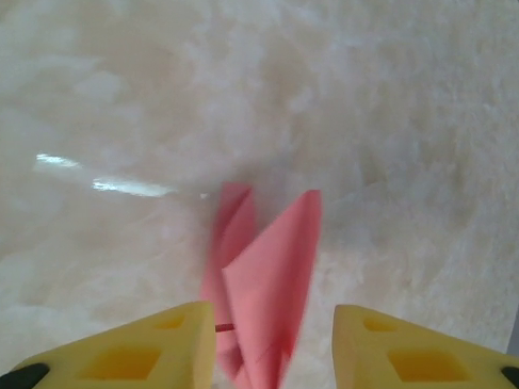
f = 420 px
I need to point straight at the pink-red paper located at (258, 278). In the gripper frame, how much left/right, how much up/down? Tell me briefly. You'd move 0.009 m to the left and 0.080 m down.
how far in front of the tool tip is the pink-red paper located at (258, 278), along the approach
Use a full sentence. The approach-axis offset between the TCP and the pink-red paper located at (258, 278) is 0.108 m.
